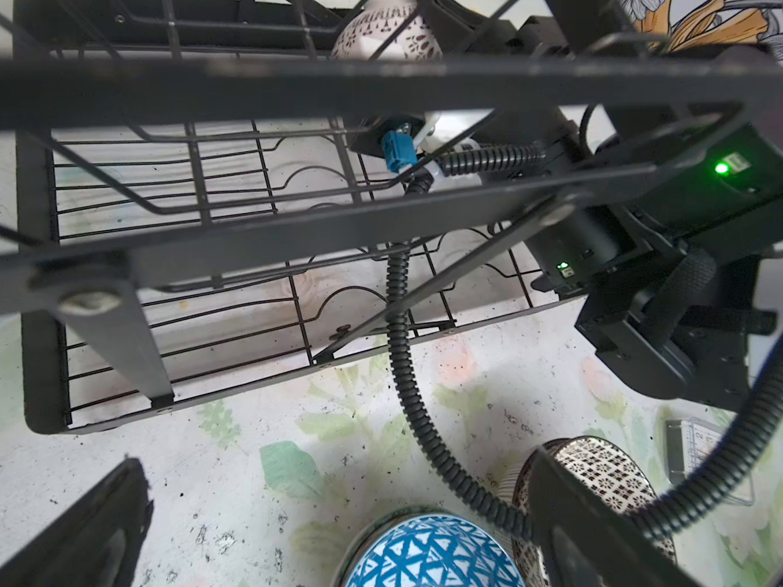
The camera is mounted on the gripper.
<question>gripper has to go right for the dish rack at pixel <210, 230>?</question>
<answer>No</answer>
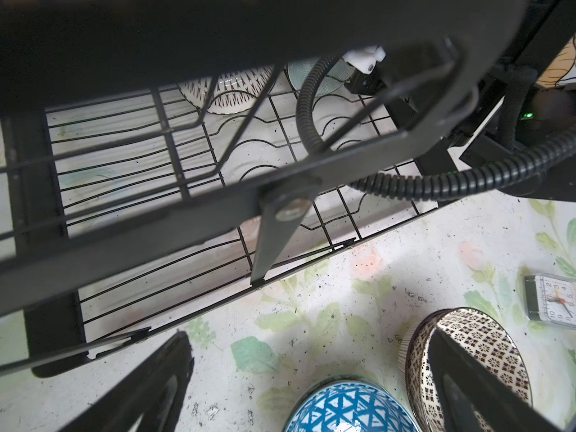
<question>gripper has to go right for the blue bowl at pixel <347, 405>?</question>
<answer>Yes</answer>
